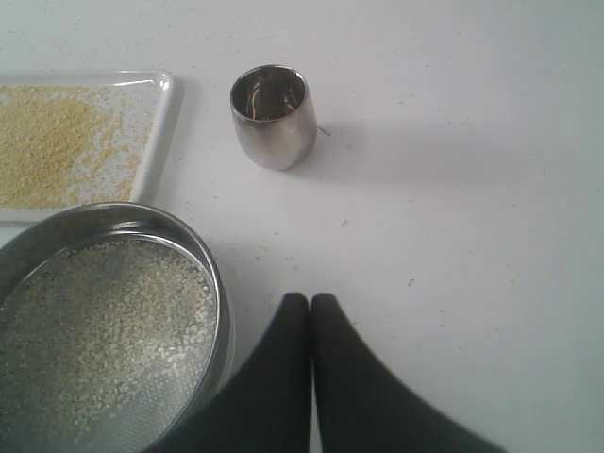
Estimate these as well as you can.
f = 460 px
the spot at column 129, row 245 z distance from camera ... 36 centimeters
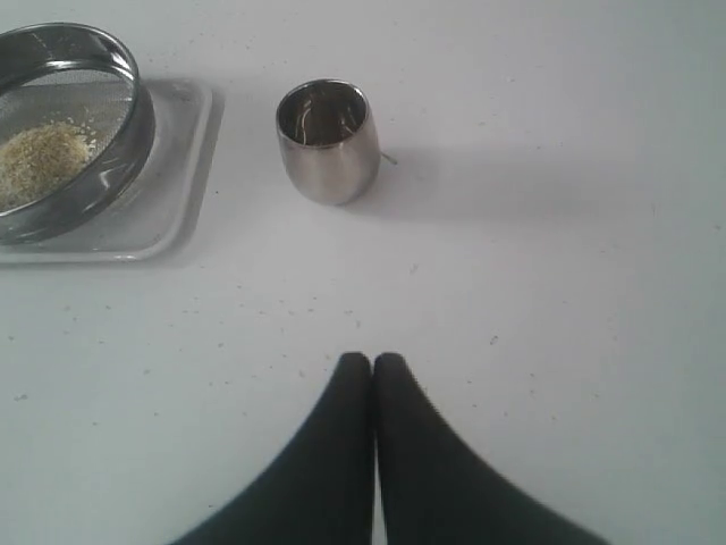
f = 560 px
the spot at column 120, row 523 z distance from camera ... 33 centimeters
